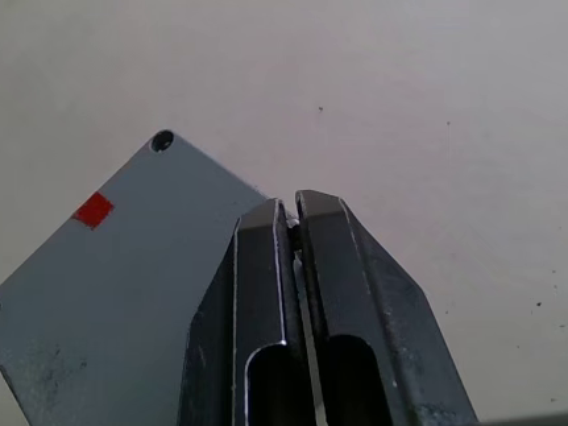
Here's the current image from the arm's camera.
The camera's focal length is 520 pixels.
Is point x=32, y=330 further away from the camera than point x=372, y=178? no
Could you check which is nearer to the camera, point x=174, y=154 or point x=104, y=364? point x=104, y=364
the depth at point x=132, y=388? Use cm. 10.1 cm
